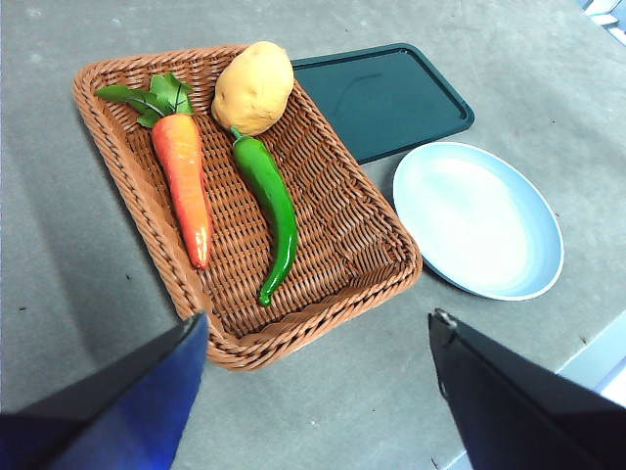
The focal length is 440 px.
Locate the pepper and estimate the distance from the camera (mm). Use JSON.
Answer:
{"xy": [267, 206], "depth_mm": 388}

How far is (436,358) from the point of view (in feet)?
0.342

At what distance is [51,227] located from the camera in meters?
0.359

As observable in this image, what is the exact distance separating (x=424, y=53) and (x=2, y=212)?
0.562 metres

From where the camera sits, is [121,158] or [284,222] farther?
[284,222]

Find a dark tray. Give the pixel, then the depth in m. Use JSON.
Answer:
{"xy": [386, 95], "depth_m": 0.570}

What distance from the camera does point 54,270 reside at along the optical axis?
1.123 feet

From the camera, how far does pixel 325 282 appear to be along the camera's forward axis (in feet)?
1.279

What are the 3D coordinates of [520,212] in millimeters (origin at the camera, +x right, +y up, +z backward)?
(233, 26, -519)

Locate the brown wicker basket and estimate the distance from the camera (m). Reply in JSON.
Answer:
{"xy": [137, 202], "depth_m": 0.322}

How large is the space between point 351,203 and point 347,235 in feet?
0.097

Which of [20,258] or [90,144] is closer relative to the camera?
[20,258]

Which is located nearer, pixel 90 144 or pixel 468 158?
pixel 90 144

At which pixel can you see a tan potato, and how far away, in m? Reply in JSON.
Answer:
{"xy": [254, 88], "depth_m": 0.399}

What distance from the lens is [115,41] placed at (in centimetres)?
48.7

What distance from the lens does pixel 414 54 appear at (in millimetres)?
634

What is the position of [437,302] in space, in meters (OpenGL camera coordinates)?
(0.112, -0.064, -0.426)

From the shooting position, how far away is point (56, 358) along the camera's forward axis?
1.022ft

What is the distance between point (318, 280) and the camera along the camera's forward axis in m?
0.390

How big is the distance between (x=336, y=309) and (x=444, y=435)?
24.8 centimetres

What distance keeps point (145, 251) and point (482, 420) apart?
35.4 cm

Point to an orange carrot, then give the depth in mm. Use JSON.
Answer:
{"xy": [183, 183], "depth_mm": 365}
